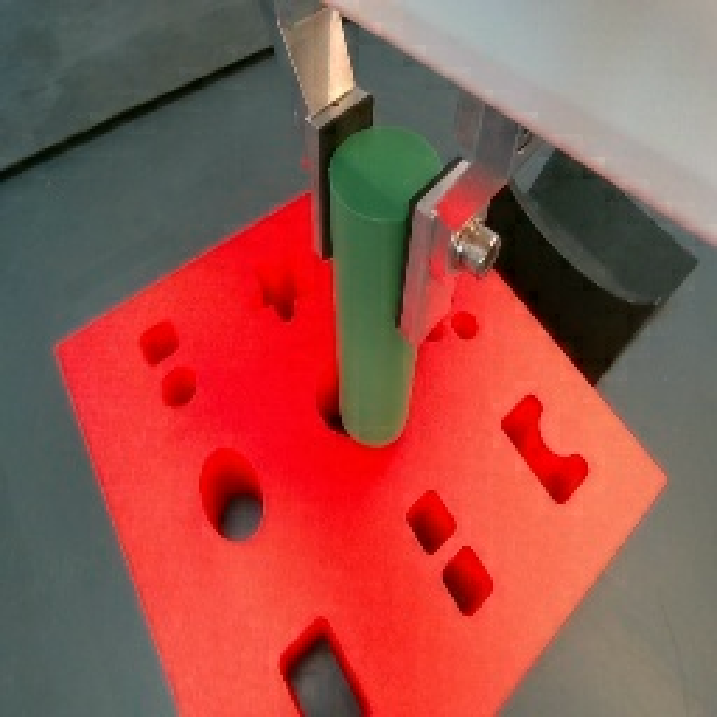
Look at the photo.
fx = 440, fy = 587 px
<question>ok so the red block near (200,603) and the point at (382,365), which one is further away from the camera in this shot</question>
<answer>the red block near (200,603)</answer>
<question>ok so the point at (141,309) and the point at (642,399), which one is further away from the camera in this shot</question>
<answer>the point at (642,399)</answer>
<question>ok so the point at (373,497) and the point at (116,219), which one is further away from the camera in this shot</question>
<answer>the point at (116,219)</answer>
